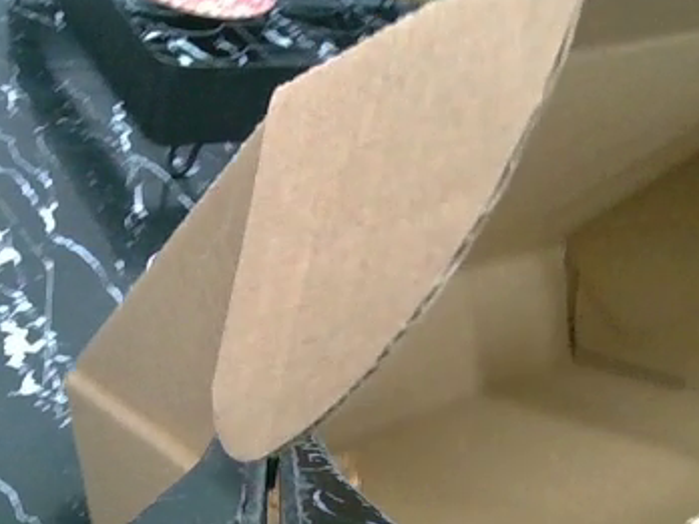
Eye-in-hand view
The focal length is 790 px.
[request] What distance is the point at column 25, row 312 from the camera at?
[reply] 333 mm
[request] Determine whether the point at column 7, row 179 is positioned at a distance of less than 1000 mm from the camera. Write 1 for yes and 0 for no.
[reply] 1
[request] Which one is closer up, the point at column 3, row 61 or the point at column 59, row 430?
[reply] The point at column 59, row 430
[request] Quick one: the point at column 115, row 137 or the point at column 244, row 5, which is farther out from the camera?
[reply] The point at column 244, row 5
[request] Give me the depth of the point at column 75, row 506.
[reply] 270 mm
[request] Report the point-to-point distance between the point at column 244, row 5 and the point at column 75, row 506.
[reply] 413 mm
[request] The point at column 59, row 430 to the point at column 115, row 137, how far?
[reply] 219 mm
